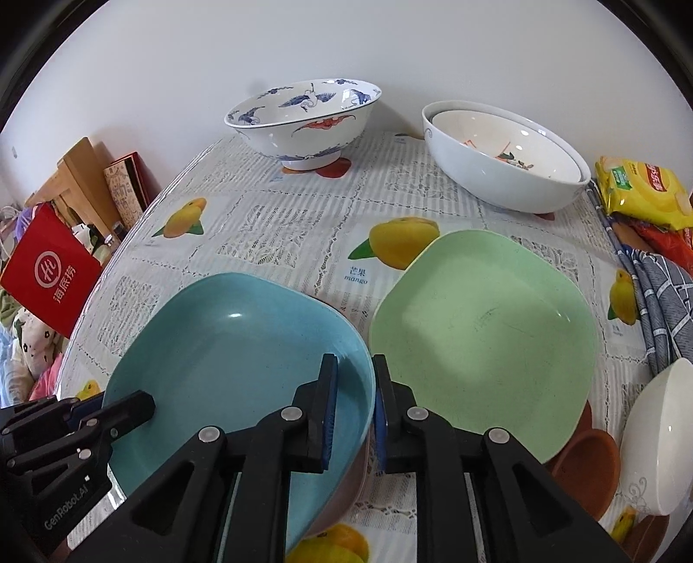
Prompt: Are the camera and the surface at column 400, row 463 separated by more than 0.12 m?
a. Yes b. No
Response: b

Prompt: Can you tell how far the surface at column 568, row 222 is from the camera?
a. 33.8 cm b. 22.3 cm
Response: b

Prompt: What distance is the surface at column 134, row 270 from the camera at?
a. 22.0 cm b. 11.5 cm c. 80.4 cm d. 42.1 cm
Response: a

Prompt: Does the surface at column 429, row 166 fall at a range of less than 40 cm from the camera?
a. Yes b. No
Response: a

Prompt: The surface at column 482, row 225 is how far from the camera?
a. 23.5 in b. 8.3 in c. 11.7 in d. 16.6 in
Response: b

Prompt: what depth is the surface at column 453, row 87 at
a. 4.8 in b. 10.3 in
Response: b

